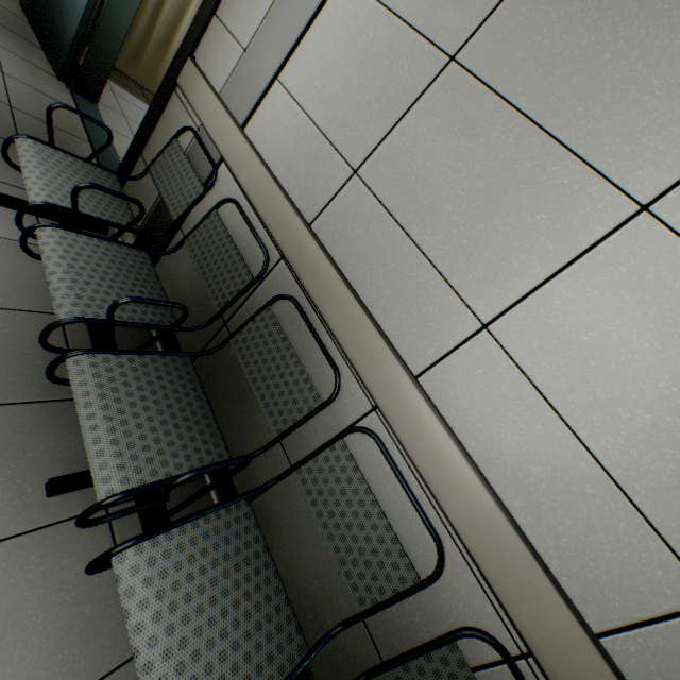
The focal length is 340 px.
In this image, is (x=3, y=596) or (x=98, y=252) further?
(x=98, y=252)

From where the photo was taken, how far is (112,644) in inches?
43.6

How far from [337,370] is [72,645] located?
3.89 feet

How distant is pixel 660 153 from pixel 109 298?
1.87 meters

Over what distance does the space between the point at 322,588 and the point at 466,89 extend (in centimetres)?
192

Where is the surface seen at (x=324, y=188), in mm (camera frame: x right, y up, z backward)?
(-67, 654, -1468)

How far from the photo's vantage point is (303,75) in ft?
5.17

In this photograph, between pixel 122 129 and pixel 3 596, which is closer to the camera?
pixel 3 596

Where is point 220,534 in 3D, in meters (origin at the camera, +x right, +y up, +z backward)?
(-0.39, -0.63, -1.10)

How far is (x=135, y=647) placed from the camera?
0.82 m

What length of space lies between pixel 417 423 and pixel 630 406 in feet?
1.85

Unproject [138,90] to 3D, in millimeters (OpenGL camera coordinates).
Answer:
(-2642, 3269, -4461)

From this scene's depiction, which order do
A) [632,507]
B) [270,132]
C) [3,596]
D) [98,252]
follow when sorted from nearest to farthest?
1. [632,507]
2. [3,596]
3. [98,252]
4. [270,132]

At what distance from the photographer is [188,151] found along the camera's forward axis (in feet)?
6.61

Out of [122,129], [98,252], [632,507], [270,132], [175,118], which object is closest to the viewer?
[632,507]

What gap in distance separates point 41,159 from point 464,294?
2051 millimetres

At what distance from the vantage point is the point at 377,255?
131cm

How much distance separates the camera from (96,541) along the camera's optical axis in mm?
1245

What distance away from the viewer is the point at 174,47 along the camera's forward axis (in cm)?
403

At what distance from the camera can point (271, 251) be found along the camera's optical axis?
5.32 feet

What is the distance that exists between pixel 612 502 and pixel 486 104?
1.24 metres

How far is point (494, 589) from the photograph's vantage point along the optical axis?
98cm

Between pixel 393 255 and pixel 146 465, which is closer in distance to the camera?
pixel 146 465
